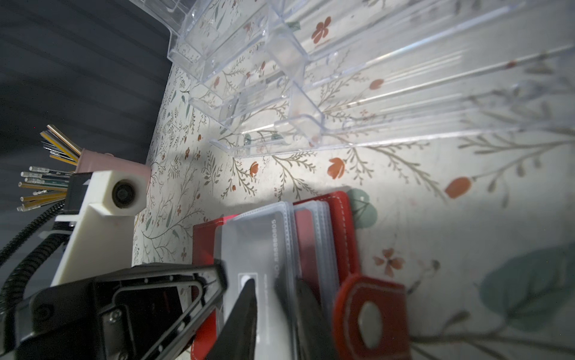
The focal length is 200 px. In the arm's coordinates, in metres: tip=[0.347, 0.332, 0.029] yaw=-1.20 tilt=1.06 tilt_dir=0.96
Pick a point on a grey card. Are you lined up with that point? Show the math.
Grey card: pixel (254, 235)
Going straight down, the gripper lands at: (280, 292)
Error right in the image ~ -0.014 m
Error up in the image ~ 0.025 m
Image right, in the arm's axes = (cos(yaw), sin(yaw)) = (cos(-1.20), sin(-1.20)) = (0.362, -0.932)
Image up, in the arm's axes = (-sin(yaw), cos(yaw)) = (0.932, 0.362)
Move = error right * image right + error up * image up = -0.014 * (0.362, -0.932) + 0.025 * (0.932, 0.362) = (0.018, 0.022) m
Target = tip + move = (0.347, 0.332) + (0.018, 0.022) = (0.365, 0.354) m
Distance to move = sqrt(0.018**2 + 0.022**2) = 0.028 m
Lined up (within 0.02 m)? 0.028 >= 0.02, so no
